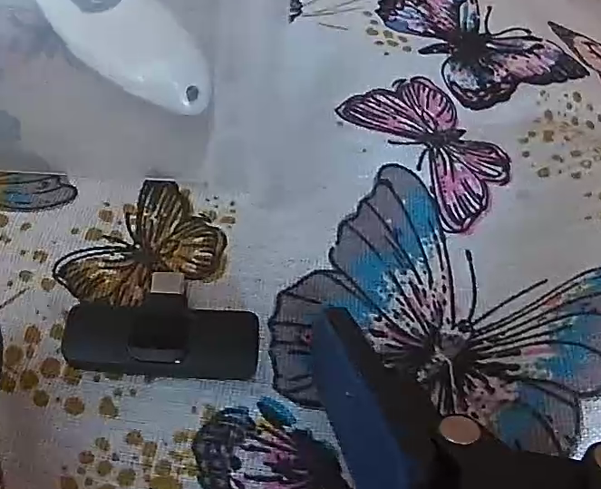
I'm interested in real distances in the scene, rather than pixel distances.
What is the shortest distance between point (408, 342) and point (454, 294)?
18mm

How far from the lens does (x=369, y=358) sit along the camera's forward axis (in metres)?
0.097

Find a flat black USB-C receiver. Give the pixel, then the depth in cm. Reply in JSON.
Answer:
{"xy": [161, 341], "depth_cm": 12.1}

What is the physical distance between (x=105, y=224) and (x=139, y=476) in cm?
6.6

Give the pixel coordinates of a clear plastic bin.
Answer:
[240,32]

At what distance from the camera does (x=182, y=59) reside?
111 millimetres

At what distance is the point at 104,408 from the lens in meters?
0.113

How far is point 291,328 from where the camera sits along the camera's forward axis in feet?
0.423

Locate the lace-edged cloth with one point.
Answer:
(574, 170)

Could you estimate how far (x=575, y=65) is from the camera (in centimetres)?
18.9

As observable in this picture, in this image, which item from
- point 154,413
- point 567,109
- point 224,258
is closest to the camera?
point 154,413

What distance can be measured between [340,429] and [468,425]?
2.5cm

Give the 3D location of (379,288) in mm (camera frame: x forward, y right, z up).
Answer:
(136, 19, -11)

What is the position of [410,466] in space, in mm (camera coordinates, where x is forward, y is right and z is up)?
(73, 16, -30)

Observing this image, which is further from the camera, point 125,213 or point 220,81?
point 125,213

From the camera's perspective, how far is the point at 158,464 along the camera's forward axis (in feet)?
0.354

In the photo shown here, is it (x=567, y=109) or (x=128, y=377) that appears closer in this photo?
(x=128, y=377)

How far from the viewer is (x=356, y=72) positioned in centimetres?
17.7

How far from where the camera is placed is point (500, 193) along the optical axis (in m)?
0.155

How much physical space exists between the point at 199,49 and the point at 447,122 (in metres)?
0.090
